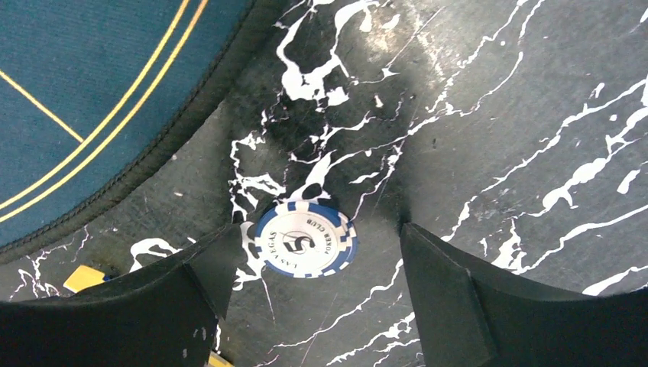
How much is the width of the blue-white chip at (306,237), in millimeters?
45 millimeters

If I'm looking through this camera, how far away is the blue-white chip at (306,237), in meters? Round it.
0.14 meters

